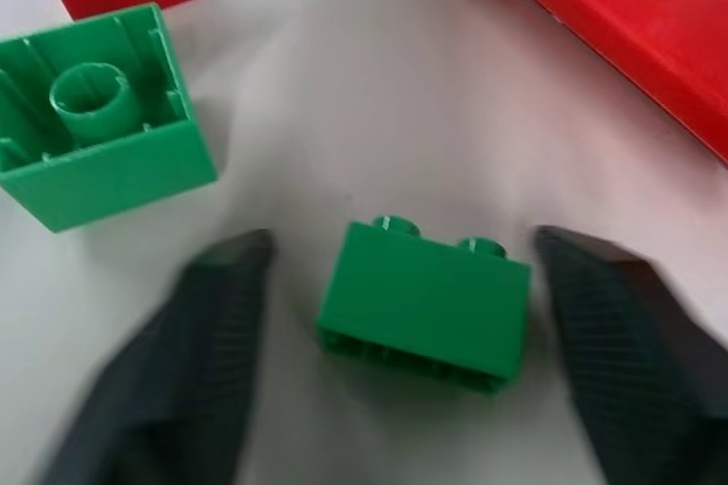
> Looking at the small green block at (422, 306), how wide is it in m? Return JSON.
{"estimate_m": 0.022}
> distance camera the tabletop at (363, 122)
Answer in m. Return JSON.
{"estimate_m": 0.122}
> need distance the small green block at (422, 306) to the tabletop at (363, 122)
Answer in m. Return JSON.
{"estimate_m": 0.051}
